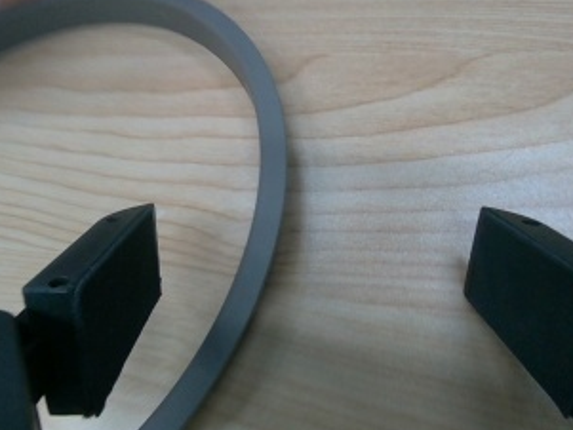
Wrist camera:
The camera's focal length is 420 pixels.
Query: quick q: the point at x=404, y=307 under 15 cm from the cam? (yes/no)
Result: Yes.
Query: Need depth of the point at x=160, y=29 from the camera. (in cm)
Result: 17
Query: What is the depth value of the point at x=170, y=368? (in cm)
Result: 11
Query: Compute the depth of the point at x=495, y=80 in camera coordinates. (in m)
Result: 0.13
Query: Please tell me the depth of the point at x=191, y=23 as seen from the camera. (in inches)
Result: 6
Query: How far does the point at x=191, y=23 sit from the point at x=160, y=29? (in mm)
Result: 22
